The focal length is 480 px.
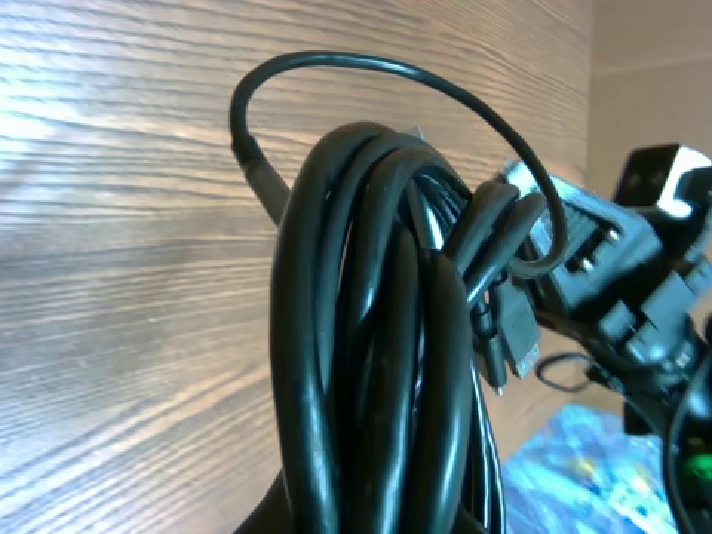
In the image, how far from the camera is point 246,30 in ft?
1.03

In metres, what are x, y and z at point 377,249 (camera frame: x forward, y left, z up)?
(0.075, -0.003, 0.003)

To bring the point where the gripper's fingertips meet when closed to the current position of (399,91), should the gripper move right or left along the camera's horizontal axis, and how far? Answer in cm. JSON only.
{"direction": "right", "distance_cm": 3.7}

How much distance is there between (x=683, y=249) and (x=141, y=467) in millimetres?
332

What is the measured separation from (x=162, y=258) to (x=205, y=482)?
154 millimetres

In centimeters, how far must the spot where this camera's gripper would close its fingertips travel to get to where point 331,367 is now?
3.5

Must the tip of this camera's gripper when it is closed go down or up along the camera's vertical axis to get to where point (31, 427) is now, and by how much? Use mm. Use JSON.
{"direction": "down", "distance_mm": 48}

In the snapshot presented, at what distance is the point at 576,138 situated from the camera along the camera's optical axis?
2.552ft

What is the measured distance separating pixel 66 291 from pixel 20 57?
4.47 inches

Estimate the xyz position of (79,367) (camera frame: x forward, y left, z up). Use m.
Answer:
(0.261, 0.147, -0.053)

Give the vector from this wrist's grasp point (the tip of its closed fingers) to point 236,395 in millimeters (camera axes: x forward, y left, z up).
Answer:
(241, 85, -55)

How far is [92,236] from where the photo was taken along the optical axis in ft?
0.85

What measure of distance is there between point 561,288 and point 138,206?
0.23 metres

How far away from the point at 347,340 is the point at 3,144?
23.7 centimetres

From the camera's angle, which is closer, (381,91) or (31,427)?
(31,427)

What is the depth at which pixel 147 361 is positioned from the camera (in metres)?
0.29

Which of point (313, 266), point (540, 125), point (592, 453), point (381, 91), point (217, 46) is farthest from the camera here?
point (592, 453)

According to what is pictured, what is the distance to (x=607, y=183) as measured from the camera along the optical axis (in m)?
0.80

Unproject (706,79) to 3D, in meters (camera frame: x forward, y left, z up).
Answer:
(0.695, -0.525, 0.281)

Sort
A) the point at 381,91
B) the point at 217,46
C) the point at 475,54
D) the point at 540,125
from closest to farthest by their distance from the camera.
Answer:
the point at 217,46 < the point at 381,91 < the point at 475,54 < the point at 540,125

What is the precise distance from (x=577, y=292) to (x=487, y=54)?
39.9cm

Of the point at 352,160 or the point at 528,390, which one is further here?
the point at 528,390

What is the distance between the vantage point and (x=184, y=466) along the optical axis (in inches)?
12.27

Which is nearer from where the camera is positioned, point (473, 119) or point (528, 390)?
point (473, 119)

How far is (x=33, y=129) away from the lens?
9.30 inches

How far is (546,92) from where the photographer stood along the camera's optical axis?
0.67 m

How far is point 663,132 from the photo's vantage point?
0.74 metres
